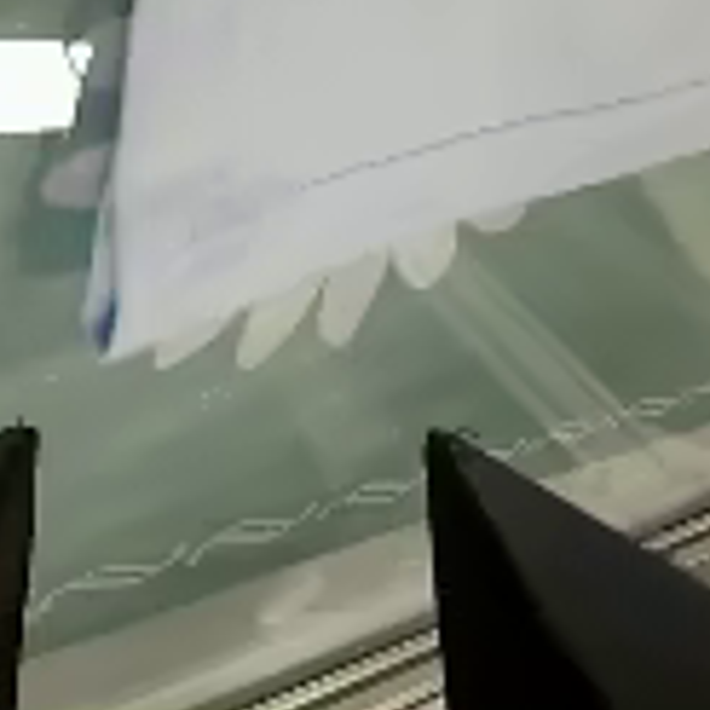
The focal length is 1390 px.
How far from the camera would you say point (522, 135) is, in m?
0.256 m

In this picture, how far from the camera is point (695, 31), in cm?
26.8 cm

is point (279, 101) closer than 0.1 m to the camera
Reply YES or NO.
NO

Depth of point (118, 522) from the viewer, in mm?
263 mm

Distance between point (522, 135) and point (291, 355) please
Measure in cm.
5.9 cm

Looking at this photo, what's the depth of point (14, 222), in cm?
19.1 cm

